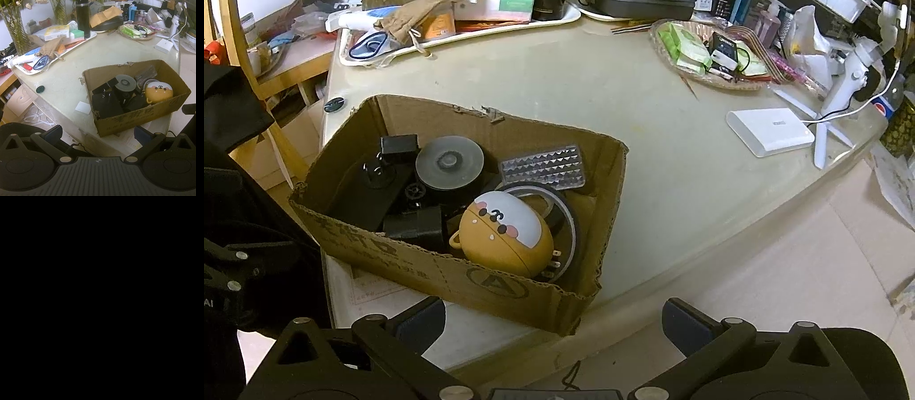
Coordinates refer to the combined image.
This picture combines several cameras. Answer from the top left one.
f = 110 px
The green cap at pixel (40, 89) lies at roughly 32.1 cm from the camera.
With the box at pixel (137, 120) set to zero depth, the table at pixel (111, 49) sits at 24.7 cm.
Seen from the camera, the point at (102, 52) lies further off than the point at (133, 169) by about 39.5 cm.
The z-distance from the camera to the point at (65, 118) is 27.7 cm.
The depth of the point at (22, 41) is 38.9 cm.
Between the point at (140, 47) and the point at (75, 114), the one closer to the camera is the point at (75, 114).
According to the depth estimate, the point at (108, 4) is 63.4 cm from the camera.
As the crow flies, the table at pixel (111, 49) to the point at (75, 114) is 33.3 cm.
